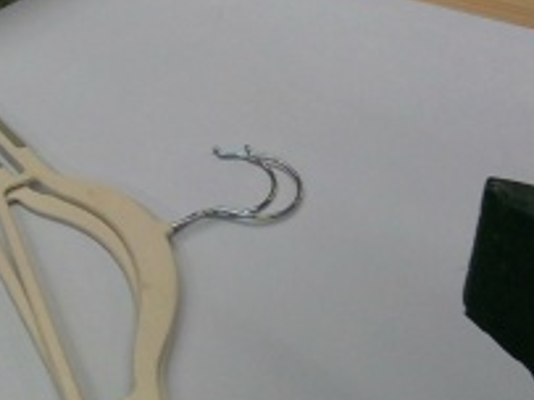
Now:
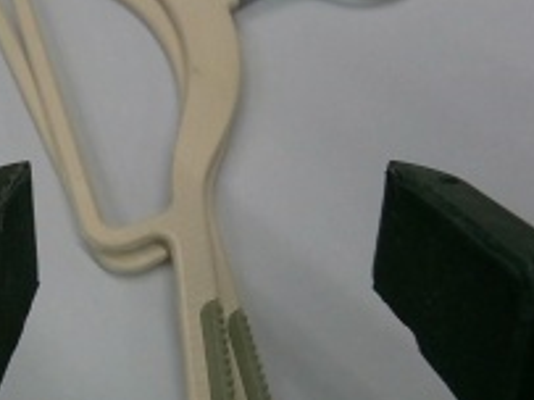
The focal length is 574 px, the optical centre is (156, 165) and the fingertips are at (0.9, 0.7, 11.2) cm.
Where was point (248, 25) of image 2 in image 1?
[182, 246]
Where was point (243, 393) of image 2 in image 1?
out of view
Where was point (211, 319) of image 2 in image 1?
out of view
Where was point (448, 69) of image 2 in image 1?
[327, 269]
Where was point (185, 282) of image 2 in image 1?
out of view
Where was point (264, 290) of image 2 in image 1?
out of view
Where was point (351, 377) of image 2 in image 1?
out of view
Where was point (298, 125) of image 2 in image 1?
[225, 320]
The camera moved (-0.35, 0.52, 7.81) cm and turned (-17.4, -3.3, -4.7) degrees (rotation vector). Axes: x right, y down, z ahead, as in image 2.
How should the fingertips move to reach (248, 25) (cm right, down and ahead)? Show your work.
In image 1: (182, 246)
Lens distortion: small
Corrected for the turn = (182, 246) rotated by (17.4, 3.3, 4.7) degrees = (216, 74)
Parallax in y = 74 - 25 = 49 px
Pixels from centre = 74 - 165 = -91 px
Depth = (focal length × move down - pixels from centre × move ahead) / parallax = (574 × 0.52 - (-91) × 7.81) / 49 = (298.48 - (-710.71)) / 49 = 1009.19 / 49 = 20.6 cm
Right of the camera = (x - centre x) × depth / focal length = (248 - 156) × 20.6 / 574 = 3.3 cm
Down from the camera = (y - centre y) × depth / focal length = (25 - 165) × 20.6 / 574 = -5.0 cm
From the fingertips = (right, down, depth) - fingertips = (3.3, -5.0, 20.6) - (0.9, 0.7, 11.2) = (2.4, -5.7, 9.4) cm
If I closed now, would that point be between the fingertips? no
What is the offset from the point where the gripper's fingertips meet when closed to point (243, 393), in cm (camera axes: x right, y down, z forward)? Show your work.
In image 1: out of view, so can't triangulate
Depth by eye ≈ 14.0 cm
Right of the camera = (x - centre x) × depth / focal length = (243 - 156) × 14.0 / 574 = 2.1 cm
Down from the camera = (y - centre y) × depth / focal length = (393 - 165) × 14.0 / 574 = 5.6 cm
From the fingertips = (right, down, depth) - fingertips = (2.1, 5.6, 14.0) - (0.9, 0.7, 11.2) = (1.2, 4.9, 2.8) cm
If I closed now, would that point be between the fingertips? no
